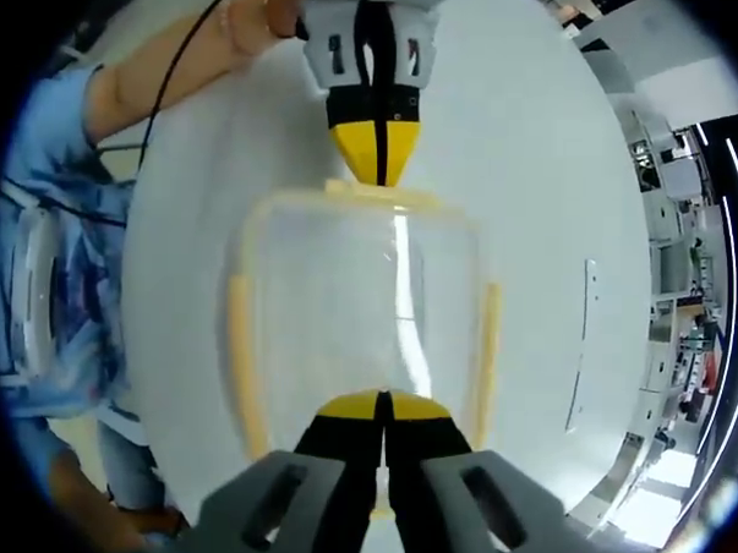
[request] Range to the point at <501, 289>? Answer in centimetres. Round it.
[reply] 24 cm
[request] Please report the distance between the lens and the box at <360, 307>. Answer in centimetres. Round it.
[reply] 20 cm
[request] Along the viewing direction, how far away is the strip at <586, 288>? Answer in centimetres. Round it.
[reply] 29 cm
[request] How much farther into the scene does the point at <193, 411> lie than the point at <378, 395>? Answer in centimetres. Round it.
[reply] 5 cm
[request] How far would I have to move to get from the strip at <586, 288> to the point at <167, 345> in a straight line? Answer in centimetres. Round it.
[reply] 52 cm
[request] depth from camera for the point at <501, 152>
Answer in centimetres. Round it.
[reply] 25 cm
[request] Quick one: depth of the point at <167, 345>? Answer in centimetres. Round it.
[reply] 15 cm
